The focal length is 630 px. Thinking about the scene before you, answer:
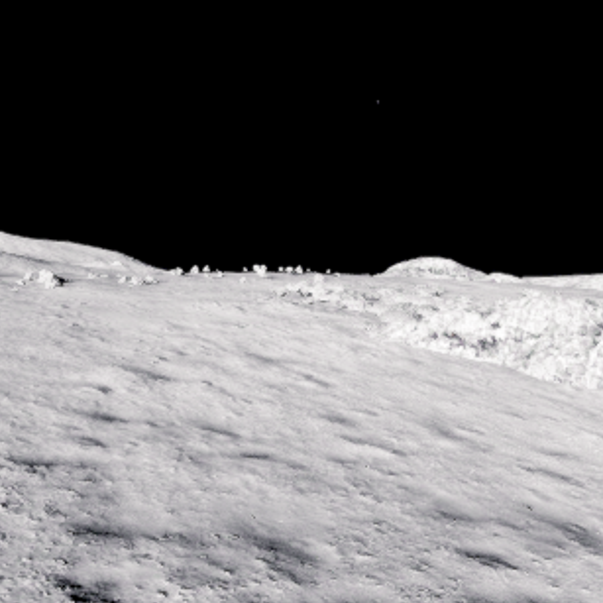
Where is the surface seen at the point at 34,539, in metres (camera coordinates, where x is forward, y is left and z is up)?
(6.59, 2.43, -2.26)

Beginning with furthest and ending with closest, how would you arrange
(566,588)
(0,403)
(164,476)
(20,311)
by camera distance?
(20,311), (0,403), (164,476), (566,588)

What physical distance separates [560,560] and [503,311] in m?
11.6

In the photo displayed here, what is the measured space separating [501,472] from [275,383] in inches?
221

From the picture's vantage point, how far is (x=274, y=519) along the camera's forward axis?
7.57 metres

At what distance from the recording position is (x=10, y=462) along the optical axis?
860 cm

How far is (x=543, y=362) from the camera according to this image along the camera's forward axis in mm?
16452

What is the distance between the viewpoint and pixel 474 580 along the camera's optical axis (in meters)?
6.48

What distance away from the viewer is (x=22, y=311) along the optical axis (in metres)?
19.0

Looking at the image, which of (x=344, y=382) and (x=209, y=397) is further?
(x=344, y=382)

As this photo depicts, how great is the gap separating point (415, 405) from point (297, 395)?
2.51m

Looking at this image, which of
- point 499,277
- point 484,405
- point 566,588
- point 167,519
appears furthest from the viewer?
point 499,277

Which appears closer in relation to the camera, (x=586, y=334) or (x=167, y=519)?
(x=167, y=519)

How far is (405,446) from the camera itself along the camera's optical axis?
35.4ft

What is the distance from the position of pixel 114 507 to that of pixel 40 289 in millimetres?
17496

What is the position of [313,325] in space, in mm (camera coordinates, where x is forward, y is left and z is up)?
(20097, -552, -776)

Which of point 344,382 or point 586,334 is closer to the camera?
point 344,382

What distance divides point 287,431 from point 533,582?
533 centimetres

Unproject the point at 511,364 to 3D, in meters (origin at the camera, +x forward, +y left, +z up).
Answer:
(17.03, -6.02, -1.82)

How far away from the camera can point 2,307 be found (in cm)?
1932

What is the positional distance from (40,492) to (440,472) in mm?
5491

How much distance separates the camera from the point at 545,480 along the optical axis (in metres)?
9.82

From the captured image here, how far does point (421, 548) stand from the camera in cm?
711
